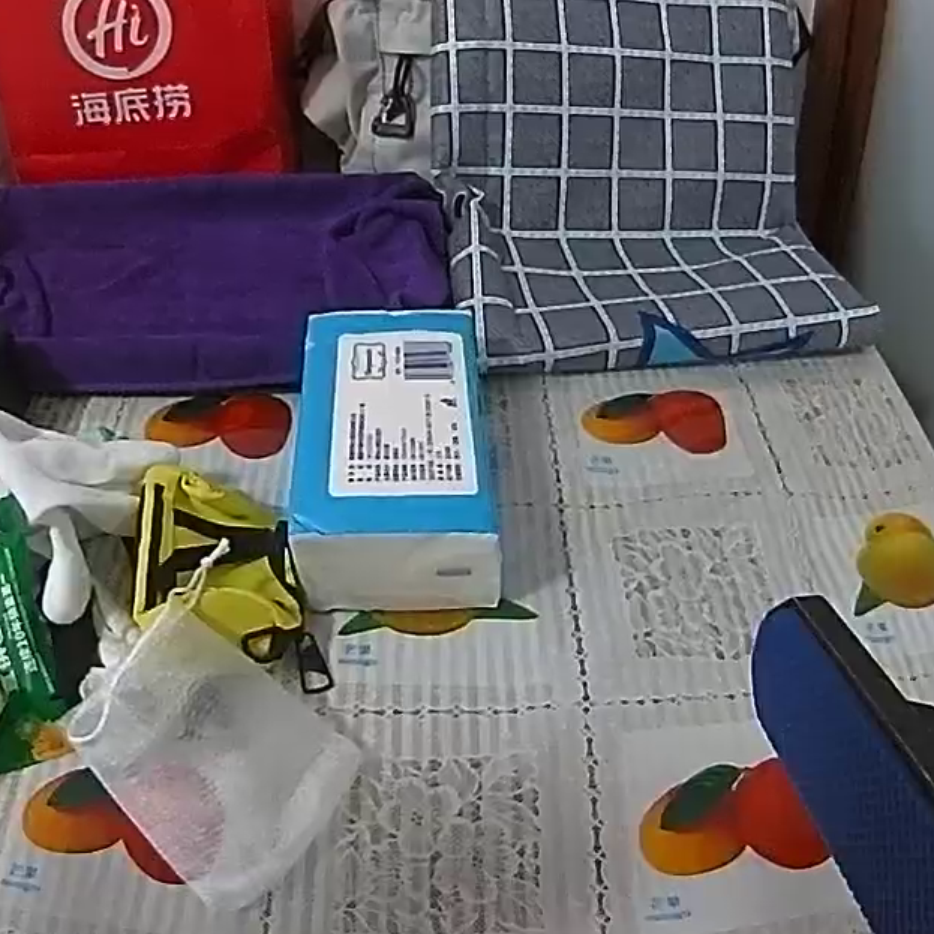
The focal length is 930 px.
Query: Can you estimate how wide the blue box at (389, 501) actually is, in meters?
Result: 0.088 meters
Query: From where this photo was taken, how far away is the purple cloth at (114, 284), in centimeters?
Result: 63.6 centimeters
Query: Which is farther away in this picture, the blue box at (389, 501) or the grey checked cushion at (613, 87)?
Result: the grey checked cushion
